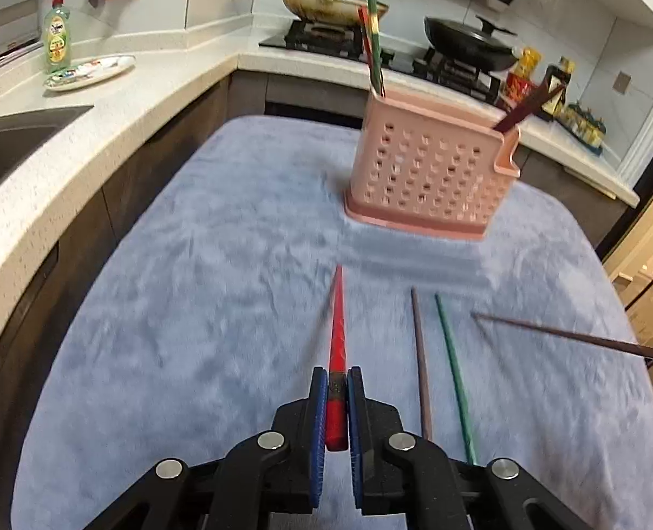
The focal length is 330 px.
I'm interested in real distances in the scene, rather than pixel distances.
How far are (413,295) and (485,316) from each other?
0.08 metres

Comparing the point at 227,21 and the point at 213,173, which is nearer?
the point at 213,173

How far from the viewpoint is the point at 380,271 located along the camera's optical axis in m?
0.33

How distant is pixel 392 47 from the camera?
41.43 inches

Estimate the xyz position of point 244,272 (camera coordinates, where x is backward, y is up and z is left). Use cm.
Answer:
(-29.5, -0.7, 7.4)

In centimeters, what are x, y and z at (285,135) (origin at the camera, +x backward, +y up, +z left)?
(-50.0, 20.7, 6.5)

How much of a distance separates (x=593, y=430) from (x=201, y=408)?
0.37 metres

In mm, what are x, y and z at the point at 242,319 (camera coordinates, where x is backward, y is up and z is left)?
(-263, -44, 69)

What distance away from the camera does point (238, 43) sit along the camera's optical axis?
716 millimetres

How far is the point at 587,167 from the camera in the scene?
733 mm

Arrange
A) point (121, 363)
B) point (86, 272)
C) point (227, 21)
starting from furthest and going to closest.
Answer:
point (227, 21)
point (86, 272)
point (121, 363)

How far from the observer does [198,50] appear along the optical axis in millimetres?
627

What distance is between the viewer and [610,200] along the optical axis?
802 mm

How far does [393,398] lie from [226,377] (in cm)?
12.7

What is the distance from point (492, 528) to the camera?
44 mm

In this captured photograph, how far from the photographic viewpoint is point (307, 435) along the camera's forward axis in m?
0.07

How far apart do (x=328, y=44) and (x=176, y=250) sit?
80.9cm

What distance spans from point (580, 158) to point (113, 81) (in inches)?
46.00

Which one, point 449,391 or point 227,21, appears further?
point 227,21

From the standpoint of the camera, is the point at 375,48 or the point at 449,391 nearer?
the point at 449,391

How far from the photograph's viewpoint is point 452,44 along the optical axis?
76.0 centimetres

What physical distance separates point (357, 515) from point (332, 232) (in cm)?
26.9

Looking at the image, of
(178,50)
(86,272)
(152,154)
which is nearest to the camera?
(86,272)
